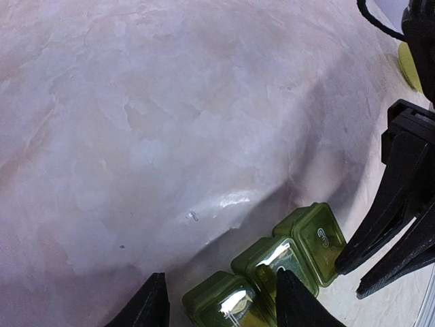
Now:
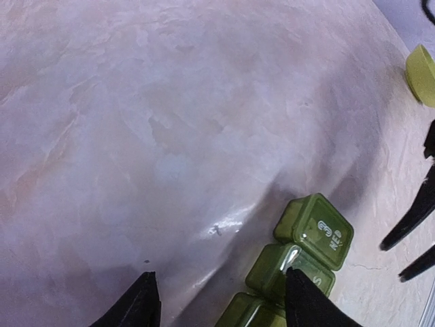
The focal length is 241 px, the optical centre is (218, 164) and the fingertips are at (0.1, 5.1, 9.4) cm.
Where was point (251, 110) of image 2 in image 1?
[229, 94]
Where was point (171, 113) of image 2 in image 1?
[147, 99]
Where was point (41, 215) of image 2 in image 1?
[20, 201]
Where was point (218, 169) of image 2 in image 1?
[194, 153]
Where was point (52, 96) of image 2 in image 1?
[33, 88]
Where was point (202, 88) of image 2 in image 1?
[180, 74]
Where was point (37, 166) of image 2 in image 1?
[18, 155]
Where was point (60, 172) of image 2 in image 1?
[39, 159]
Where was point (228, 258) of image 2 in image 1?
[205, 244]
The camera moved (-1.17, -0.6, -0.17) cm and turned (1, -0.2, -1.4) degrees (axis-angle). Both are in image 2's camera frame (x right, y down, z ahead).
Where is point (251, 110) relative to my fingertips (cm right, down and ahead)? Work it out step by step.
In image 1: (229, 94)
Lens distortion: small
With the camera's turn undone = (229, 94) rotated by (-1, 0.2, 1.4) degrees = (231, 99)
Shift in x = 231 - 251 = -20 px
Pixels from centre = 231 - 218 = 13 px
Depth = (focal length * move right - pixels from centre * move ahead) / shift = (241 * (-1.17) - 13 * (-0.17)) / (-20) = (-281.97 - (-2.21)) / (-20) = -279.76 / (-20) = 14.0 cm
Right of the camera = (x - centre x) * depth / focal length = (251 - 218) * 14.0 / 241 = 1.9 cm
Down from the camera = (y - centre y) * depth / focal length = (110 - 164) * 14.0 / 241 = -3.1 cm
Offset = (right, down, depth) - fingertips = (1.9, -3.1, 14.0) - (0.1, 5.1, 9.4) = (1.8, -8.2, 4.6) cm
Would the fingertips close on that exact spot? no
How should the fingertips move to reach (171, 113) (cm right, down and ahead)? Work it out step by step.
In image 1: (147, 99)
Lens distortion: too large to triangulate
Depth ~ 12.0 cm
Right of the camera = (x - centre x) * depth / focal length = (171 - 218) * 12.0 / 241 = -2.3 cm
Down from the camera = (y - centre y) * depth / focal length = (113 - 164) * 12.0 / 241 = -2.5 cm
Offset = (right, down, depth) - fingertips = (-2.3, -2.5, 12.0) - (0.1, 5.1, 9.4) = (-2.4, -7.6, 2.6) cm
Would the fingertips close on that exact spot? no
